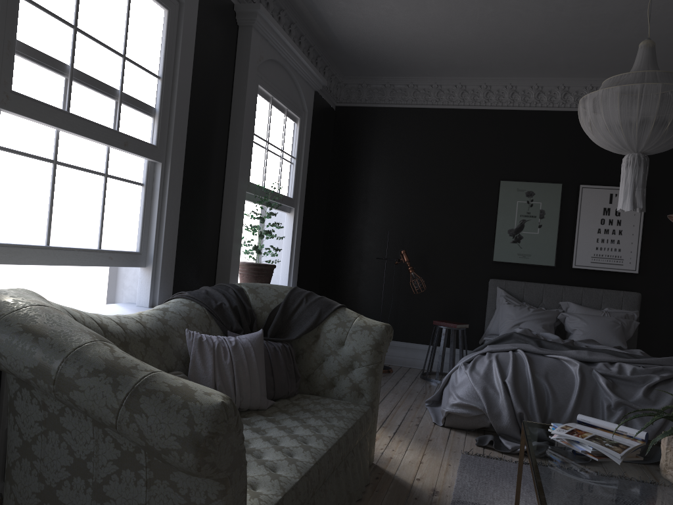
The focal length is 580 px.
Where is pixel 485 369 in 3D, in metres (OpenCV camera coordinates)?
(1.29, 0.91, 5.04)

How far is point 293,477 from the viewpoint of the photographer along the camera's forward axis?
2.45 metres

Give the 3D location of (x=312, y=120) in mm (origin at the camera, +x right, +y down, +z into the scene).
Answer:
(-301, -1801, 7319)

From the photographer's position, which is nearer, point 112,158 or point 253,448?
point 253,448

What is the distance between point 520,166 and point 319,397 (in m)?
5.00

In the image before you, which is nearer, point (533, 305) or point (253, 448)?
point (253, 448)

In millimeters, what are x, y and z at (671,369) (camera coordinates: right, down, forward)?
(2767, 873, 4814)

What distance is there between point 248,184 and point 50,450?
12.2ft

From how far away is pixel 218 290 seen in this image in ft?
12.7

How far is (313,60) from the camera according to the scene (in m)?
6.99

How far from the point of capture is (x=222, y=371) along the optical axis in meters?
3.22

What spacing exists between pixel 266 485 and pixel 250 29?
406 centimetres

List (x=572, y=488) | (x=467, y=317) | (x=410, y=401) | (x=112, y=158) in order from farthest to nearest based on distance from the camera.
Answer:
(x=467, y=317) → (x=410, y=401) → (x=112, y=158) → (x=572, y=488)

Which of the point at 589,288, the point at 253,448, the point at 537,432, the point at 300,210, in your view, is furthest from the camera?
the point at 589,288

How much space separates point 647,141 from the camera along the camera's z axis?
370 centimetres

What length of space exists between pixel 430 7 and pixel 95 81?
366 cm

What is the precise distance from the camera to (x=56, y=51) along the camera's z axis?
2.99 m

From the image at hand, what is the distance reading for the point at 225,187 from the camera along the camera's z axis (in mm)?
5119

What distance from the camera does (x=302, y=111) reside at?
661cm

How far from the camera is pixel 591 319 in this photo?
22.1ft

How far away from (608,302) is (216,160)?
5046 mm

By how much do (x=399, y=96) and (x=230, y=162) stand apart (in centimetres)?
363

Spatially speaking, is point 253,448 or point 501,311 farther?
point 501,311
